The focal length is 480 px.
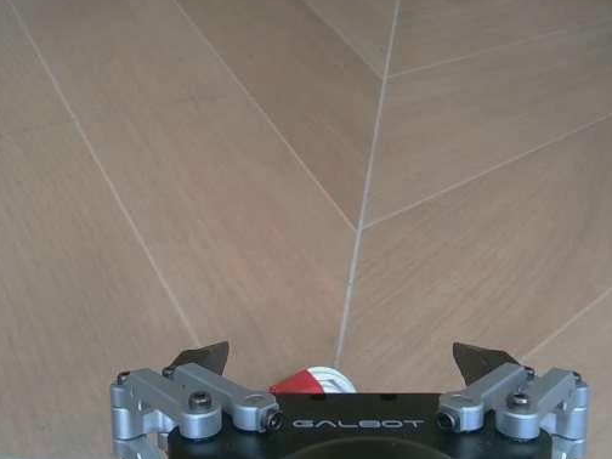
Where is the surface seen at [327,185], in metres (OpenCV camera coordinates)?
(0.017, -0.036, 0.385)

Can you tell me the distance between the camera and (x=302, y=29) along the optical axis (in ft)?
1.652

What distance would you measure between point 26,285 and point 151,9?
0.307m

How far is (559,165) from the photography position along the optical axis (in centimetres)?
46.0

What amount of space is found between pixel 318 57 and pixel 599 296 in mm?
337

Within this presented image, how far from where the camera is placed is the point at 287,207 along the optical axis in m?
0.363

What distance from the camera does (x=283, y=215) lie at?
358 mm

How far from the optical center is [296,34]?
49.6 cm

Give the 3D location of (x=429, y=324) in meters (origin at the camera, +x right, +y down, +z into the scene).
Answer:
(0.086, 0.066, 0.326)

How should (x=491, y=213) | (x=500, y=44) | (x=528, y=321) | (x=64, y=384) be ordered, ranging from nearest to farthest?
1. (x=64, y=384)
2. (x=528, y=321)
3. (x=491, y=213)
4. (x=500, y=44)

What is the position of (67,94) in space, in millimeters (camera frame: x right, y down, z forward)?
(-189, -108, 383)

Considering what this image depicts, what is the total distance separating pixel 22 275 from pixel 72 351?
0.061 m

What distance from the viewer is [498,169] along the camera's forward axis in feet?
1.437

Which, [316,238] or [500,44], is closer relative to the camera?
[316,238]

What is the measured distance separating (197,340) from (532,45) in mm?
548

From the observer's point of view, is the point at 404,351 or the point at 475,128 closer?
the point at 404,351

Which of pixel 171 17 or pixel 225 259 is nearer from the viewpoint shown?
pixel 225 259

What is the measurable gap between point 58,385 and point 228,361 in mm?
93

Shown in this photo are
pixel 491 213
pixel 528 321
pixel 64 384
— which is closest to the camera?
pixel 64 384

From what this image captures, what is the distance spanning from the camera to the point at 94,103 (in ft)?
1.258

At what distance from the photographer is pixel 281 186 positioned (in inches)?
14.74

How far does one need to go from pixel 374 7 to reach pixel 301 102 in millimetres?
205

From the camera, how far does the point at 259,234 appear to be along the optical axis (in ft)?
1.128
